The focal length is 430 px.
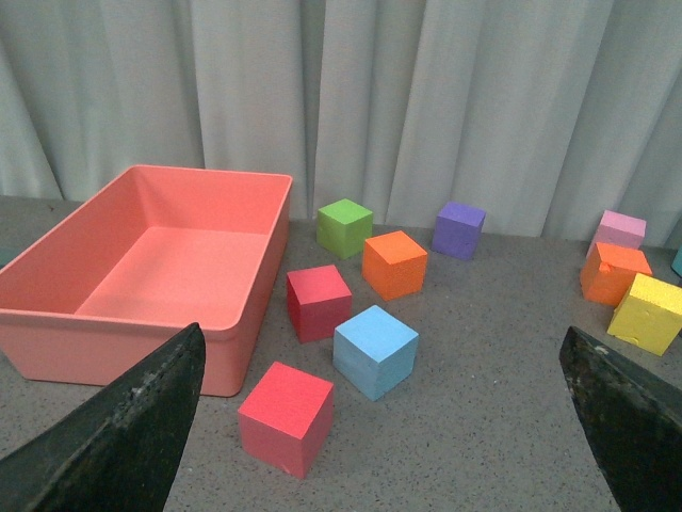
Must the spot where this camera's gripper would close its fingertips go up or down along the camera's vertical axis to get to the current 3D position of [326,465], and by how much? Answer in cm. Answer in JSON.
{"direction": "down", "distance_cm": 15.8}

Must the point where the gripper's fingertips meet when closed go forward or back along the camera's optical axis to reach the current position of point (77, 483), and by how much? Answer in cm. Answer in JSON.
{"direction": "back", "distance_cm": 4.3}

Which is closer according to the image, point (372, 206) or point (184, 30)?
point (184, 30)

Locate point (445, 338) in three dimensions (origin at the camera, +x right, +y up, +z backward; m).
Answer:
(0.126, -0.091, -0.507)

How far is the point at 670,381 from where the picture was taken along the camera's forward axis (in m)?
0.472

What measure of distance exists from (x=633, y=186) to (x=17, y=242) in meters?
0.956

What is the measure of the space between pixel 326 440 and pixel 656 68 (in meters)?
0.626

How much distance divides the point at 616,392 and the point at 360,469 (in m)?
0.327

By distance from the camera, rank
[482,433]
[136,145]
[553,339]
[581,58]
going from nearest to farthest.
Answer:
[482,433]
[553,339]
[581,58]
[136,145]

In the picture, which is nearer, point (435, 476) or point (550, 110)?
point (435, 476)

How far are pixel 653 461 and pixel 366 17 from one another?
60.1cm

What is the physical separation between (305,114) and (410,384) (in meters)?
0.432

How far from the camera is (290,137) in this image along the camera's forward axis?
25.87 inches

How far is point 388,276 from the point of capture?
537 mm

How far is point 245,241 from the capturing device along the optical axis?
2.136 feet

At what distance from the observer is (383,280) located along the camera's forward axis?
21.67 inches

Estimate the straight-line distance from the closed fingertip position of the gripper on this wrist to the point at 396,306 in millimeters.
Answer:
459

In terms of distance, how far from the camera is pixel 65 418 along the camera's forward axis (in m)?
0.068

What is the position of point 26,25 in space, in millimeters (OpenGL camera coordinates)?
(-458, 346, -616)

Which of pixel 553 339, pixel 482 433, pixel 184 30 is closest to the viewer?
pixel 482 433

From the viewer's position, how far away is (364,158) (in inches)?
26.66

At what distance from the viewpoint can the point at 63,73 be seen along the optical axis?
651 mm

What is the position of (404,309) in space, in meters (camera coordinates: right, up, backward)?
(0.083, -0.061, -0.549)

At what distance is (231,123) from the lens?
65.5cm

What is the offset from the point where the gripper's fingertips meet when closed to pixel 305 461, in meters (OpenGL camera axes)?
(-0.039, -0.143, -0.243)

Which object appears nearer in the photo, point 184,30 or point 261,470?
point 261,470

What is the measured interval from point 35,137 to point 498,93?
0.732 metres
